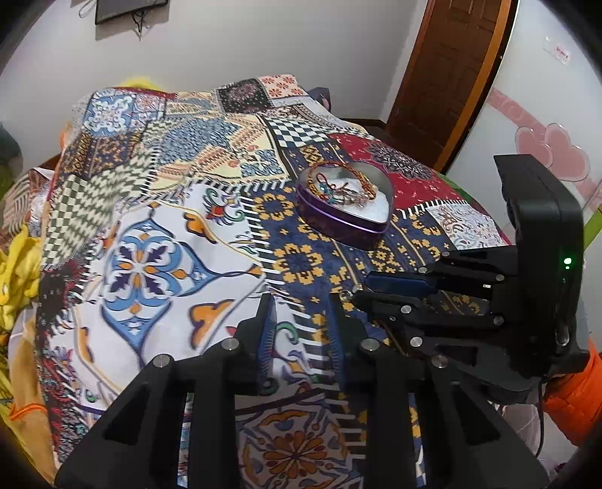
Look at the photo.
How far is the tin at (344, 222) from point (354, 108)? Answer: ~197.5 cm
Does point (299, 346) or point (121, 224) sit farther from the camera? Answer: Point (121, 224)
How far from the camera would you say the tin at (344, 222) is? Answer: ~19.6 cm
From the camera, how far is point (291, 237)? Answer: ~20.8 cm
